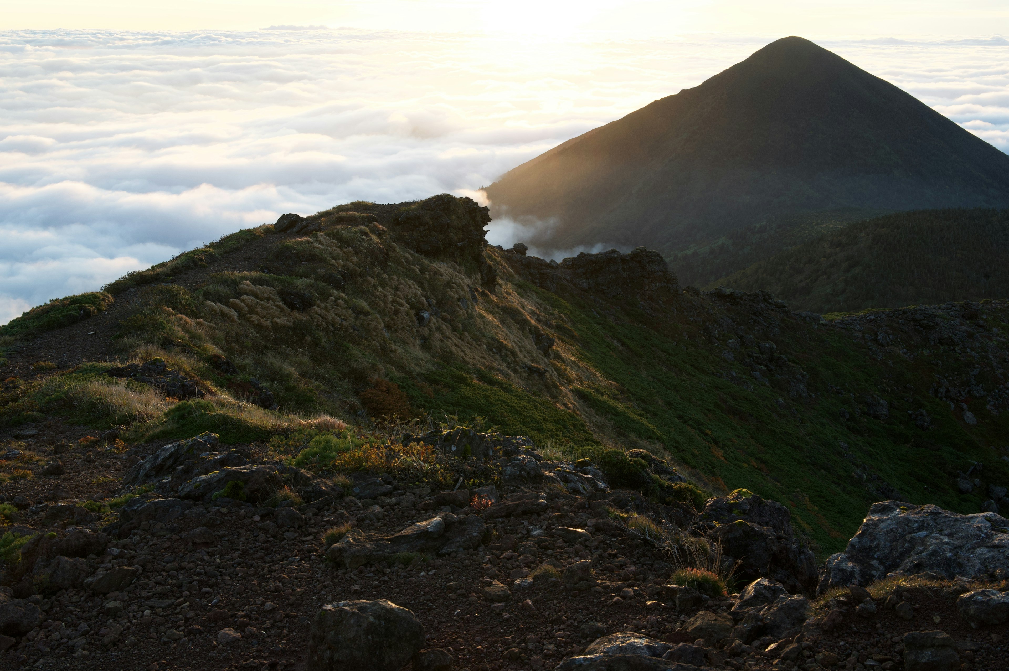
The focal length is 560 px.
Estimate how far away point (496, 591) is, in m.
6.97
